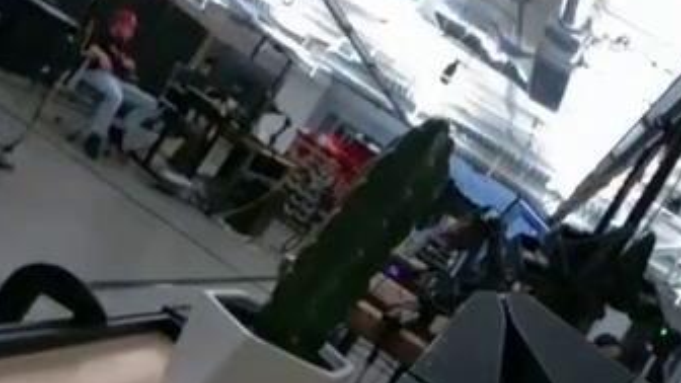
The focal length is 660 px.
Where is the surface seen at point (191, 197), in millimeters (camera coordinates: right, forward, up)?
(-1283, 6136, -61)

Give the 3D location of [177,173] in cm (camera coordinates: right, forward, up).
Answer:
(-140.0, 612.9, 15.4)

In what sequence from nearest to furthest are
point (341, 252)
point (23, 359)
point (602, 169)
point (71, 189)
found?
point (341, 252), point (23, 359), point (602, 169), point (71, 189)

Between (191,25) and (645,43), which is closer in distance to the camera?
(645,43)

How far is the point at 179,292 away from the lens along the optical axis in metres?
4.144

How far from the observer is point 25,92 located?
5.574m

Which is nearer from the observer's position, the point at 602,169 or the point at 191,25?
the point at 602,169

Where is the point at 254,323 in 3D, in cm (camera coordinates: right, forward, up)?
(-6.9, 56.1, -11.0)

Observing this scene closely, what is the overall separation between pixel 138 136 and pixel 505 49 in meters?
3.241

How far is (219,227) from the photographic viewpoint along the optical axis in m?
6.062

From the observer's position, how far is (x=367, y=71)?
5.761 metres

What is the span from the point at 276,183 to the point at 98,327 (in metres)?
5.217

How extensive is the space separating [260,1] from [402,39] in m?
1.253

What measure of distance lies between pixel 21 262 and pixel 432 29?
3.640 m

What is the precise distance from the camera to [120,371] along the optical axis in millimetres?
671

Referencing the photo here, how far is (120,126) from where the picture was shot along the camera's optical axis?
596.1cm

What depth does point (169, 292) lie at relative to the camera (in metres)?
4.052

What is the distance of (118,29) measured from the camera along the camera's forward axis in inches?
217.18

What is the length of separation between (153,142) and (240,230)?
1047mm

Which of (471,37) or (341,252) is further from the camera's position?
(471,37)

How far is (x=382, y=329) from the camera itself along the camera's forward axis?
1.872 m

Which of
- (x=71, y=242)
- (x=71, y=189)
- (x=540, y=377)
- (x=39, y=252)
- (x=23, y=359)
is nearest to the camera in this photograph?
(x=540, y=377)

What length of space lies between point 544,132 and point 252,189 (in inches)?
102.11
